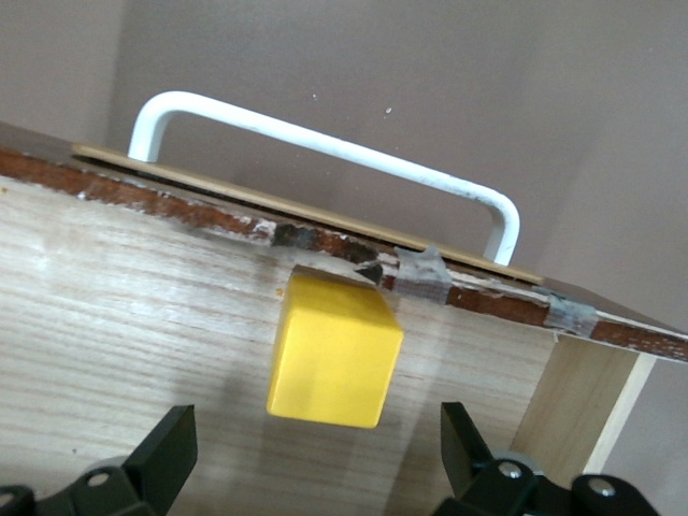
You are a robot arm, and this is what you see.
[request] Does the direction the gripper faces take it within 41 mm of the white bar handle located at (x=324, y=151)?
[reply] Nope.
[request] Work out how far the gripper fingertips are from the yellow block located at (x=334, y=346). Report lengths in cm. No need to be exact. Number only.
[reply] 3
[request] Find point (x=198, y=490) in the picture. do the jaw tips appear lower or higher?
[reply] Higher.
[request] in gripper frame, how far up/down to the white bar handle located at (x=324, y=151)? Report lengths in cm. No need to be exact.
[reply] up by 10
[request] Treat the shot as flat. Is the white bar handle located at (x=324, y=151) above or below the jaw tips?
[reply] Above.
